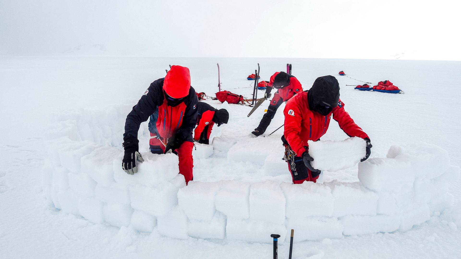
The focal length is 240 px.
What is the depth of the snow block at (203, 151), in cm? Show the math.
Edges: (192, 151), (213, 151)
Actual size ≈ 31.4 cm
Size in the image = 213 - 192 = 21 px
Depth = focal length · actual size / size in the image = 240 · 31.4 / 21 = 358.9 cm
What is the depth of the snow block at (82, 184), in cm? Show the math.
Edges: (68, 183), (96, 183)
Actual size ≈ 23.4 cm
Size in the image = 96 - 68 = 28 px
Depth = focal length · actual size / size in the image = 240 · 23.4 / 28 = 200.6 cm
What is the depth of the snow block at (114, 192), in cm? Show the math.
Edges: (95, 191), (129, 194)
Actual size ≈ 27.4 cm
Size in the image = √((129 - 95)² + (194 - 191)²) = 34 px
Depth = focal length · actual size / size in the image = 240 · 27.4 / 34 = 193.4 cm
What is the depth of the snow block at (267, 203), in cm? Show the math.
Edges: (267, 181), (267, 222)
Actual size ≈ 29.9 cm
Size in the image = 222 - 181 = 41 px
Depth = focal length · actual size / size in the image = 240 · 29.9 / 41 = 175.0 cm
